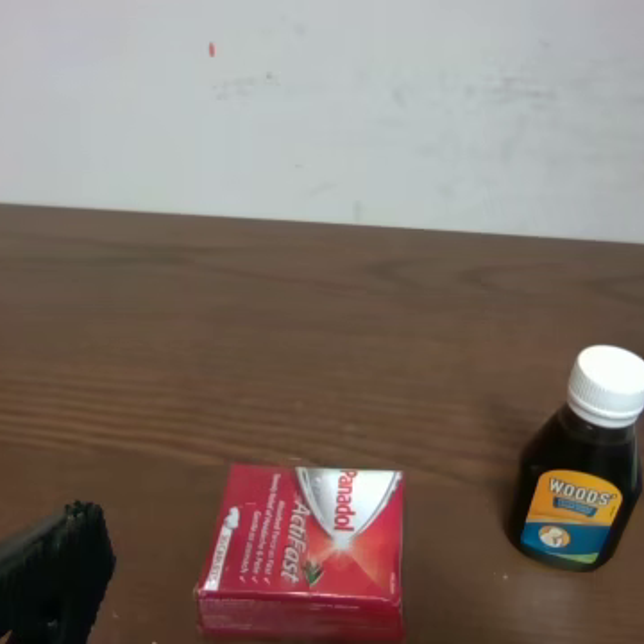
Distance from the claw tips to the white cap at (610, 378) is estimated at 16 centimetres.
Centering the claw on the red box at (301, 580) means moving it 3 centimetres to the left and 13 centimetres down.
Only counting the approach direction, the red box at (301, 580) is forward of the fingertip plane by 10 centimetres.
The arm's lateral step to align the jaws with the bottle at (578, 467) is 9 centimetres to the right.
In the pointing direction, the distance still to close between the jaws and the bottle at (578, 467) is 12 centimetres.
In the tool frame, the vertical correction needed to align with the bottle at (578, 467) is 9 centimetres down.
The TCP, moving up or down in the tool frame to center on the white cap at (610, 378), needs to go 5 centimetres down.
